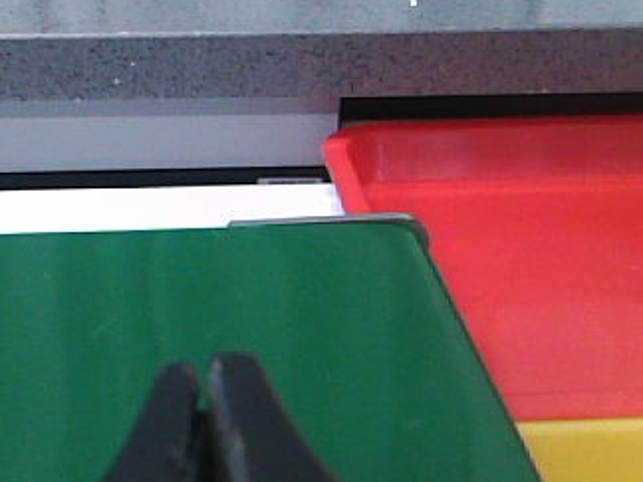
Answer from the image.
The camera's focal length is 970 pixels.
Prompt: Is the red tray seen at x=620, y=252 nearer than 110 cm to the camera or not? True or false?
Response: true

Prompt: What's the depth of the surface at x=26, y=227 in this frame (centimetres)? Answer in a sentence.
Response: From where the picture was taken, the surface at x=26, y=227 is about 51.6 cm away.

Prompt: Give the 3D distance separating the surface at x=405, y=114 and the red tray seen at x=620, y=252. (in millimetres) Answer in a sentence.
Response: The estimated distance from the red tray seen at x=620, y=252 to the surface at x=405, y=114 is 135 mm.

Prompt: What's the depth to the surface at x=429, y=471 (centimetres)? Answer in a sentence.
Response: In this image, the depth of the surface at x=429, y=471 is roughly 27.7 cm.

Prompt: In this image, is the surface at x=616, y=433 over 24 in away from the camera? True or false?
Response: false

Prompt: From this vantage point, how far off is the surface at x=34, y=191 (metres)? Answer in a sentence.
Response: In camera coordinates, the surface at x=34, y=191 has a depth of 0.552 m.

